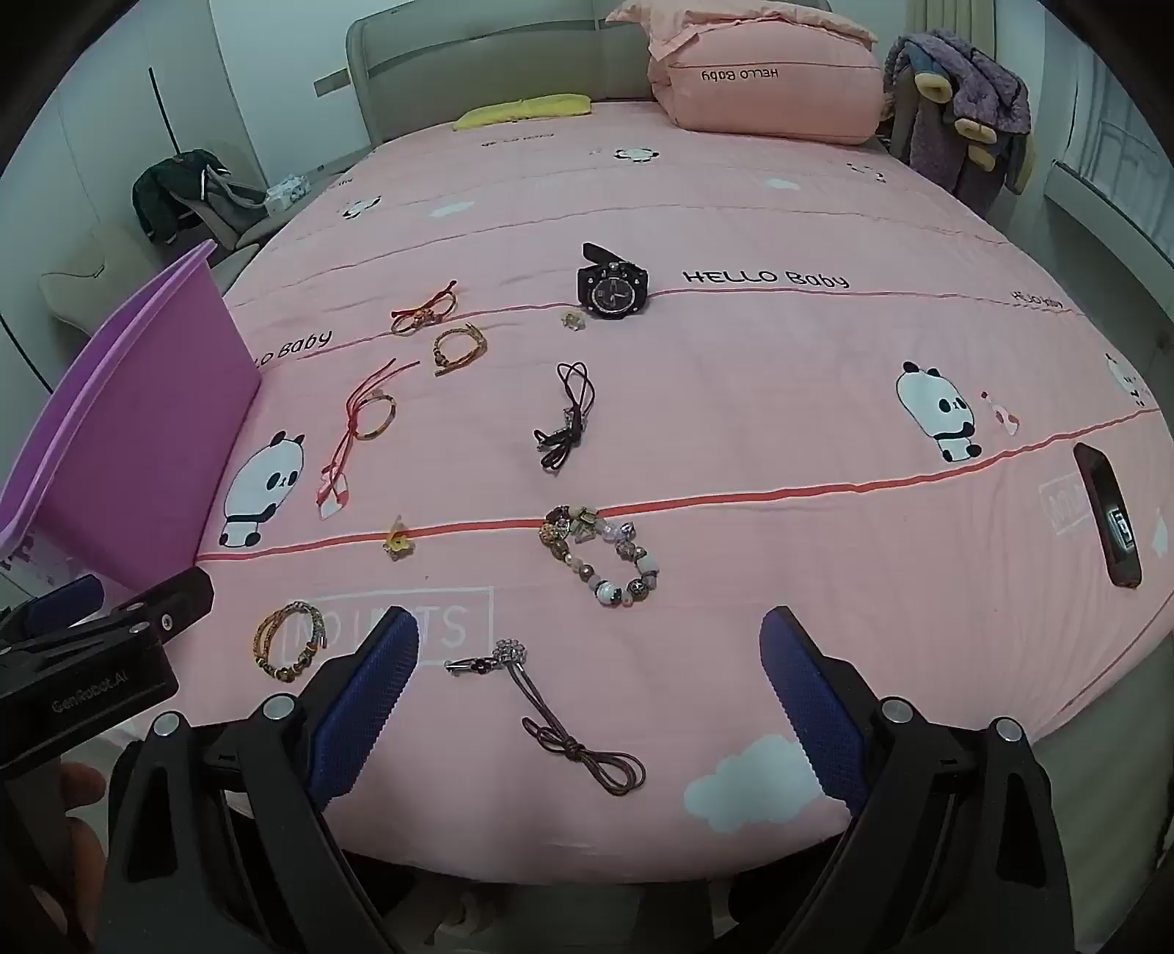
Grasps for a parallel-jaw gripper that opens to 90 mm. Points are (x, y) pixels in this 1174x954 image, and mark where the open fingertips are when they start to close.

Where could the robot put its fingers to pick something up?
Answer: [[570, 297], [656, 287]]

